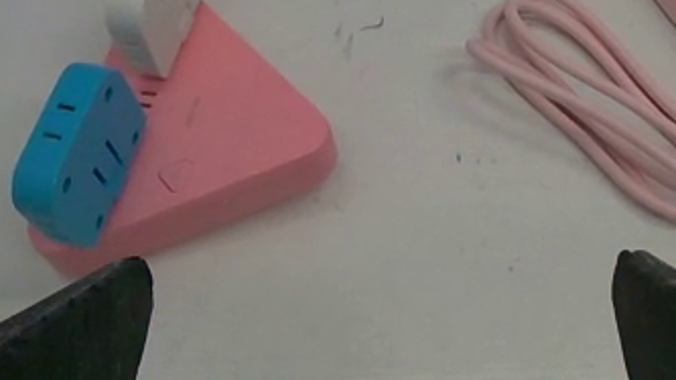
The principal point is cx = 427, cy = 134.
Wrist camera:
Question: Relative to the camera, where is the pink triangular socket? Axes are x right, y up, z forward; units are centimetres.
Answer: (-8.4, -0.4, 34.8)

Question: How far and in which direction is the blue plug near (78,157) from the gripper's fingertips? Give it as x, y, z in centimetres using camera axes x right, y up, z forward.
Answer: (-12.1, 1.6, 14.4)

